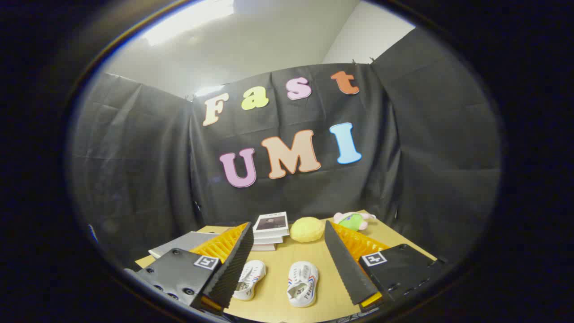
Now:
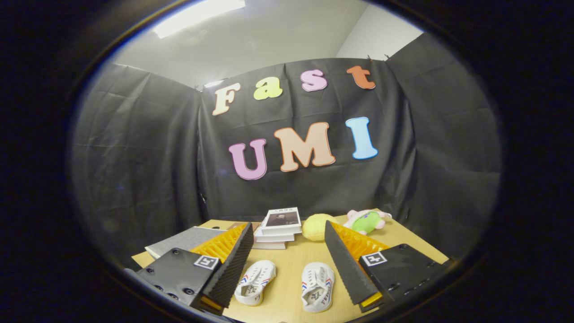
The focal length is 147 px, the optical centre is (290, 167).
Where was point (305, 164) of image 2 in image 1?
[292, 171]
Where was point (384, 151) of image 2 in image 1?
[369, 154]
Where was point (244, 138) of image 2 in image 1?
[234, 148]
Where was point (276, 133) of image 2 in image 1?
[263, 142]
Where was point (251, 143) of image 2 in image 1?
[240, 153]
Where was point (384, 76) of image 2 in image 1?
[368, 80]
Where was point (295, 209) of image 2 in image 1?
[283, 213]
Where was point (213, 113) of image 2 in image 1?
[203, 123]
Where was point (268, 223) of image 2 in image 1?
[258, 227]
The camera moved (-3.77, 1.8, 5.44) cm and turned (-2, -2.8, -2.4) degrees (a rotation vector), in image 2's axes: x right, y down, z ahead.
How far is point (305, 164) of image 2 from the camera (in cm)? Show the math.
In image 1: (292, 171)
Lens distortion: small
Corrected for the turn = (292, 171) rotated by (2, 2.8, 2.4) degrees = (299, 166)
Shift in x = 299 − 305 = -6 px, too small to triangulate
Depth by eye ≈ 97.9 cm
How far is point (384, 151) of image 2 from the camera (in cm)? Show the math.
In image 1: (369, 154)
Lens distortion: too large to triangulate
Depth by eye ≈ 83.4 cm
